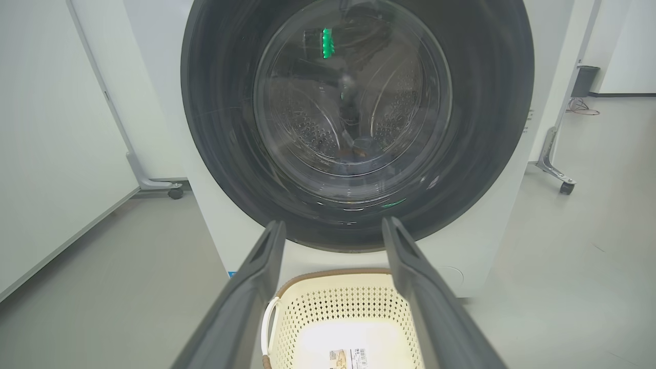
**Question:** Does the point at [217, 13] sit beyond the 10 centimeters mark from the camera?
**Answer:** yes

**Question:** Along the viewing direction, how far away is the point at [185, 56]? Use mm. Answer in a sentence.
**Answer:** From the lens, the point at [185, 56] is about 314 millimeters away.

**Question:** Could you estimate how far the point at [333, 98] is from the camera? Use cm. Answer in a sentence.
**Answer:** The distance between the lens and the point at [333, 98] is 41.1 centimeters.

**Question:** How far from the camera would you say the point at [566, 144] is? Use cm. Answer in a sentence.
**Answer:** In this image, the depth of the point at [566, 144] is roughly 144.9 centimeters.

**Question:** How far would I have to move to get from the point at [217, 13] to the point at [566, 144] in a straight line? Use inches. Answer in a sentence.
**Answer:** The direct distance between the point at [217, 13] and the point at [566, 144] works out to 76.5 inches.

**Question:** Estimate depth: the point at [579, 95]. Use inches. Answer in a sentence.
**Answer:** The range from the camera to the point at [579, 95] is 95.8 inches.

